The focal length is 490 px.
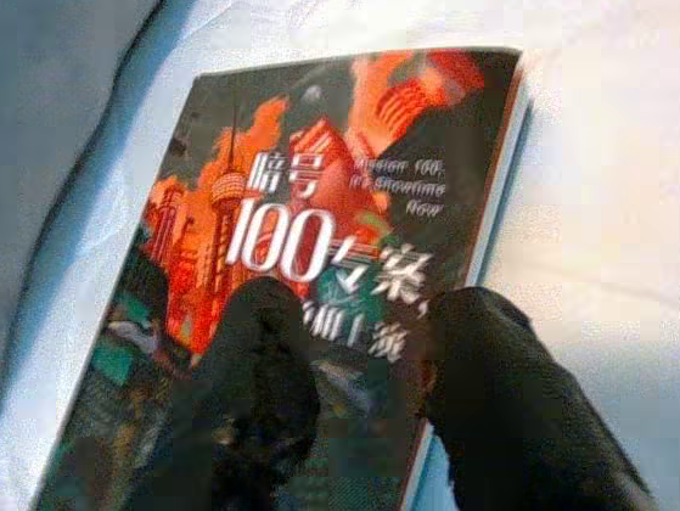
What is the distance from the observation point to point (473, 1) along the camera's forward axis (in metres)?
0.188

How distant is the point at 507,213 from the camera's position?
153mm

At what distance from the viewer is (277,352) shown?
77 mm

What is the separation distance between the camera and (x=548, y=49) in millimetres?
167

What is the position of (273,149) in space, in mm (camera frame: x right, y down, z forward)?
(-25, -40, 185)

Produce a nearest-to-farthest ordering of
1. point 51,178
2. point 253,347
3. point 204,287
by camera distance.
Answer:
point 253,347, point 204,287, point 51,178

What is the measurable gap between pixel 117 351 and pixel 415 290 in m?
0.134

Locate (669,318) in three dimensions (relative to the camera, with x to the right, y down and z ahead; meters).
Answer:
(0.084, 0.016, 0.127)

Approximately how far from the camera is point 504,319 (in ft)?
0.278

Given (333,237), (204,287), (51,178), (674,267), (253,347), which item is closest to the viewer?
(253,347)

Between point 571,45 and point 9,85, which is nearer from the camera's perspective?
point 571,45

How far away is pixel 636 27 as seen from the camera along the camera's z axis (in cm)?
15.7

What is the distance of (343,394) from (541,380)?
78mm

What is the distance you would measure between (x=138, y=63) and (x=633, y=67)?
238 millimetres

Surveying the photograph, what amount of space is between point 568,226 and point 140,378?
6.43 inches

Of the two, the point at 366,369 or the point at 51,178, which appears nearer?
the point at 366,369

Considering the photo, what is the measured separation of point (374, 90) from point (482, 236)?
65 mm

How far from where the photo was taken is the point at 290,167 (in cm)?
17.7

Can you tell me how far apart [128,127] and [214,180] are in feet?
0.295

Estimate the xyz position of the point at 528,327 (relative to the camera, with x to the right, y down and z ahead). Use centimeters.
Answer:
(3.5, 1.3, 9.2)

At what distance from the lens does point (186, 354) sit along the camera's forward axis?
0.183m

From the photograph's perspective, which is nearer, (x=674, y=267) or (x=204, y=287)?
(x=674, y=267)

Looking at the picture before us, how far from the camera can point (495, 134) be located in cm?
14.1
